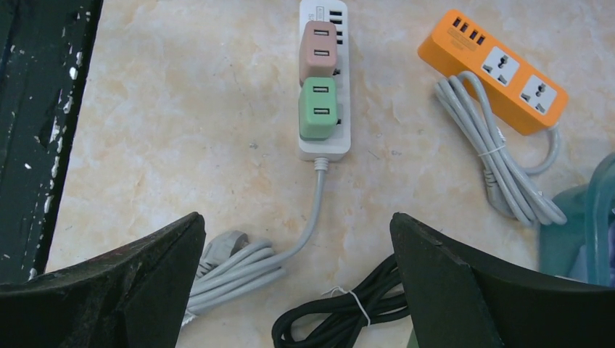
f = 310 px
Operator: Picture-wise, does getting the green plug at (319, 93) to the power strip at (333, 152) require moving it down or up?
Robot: down
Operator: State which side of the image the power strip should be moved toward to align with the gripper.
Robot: left
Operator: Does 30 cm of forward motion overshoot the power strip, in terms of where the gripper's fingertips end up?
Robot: yes
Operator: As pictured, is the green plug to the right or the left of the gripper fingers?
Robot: right
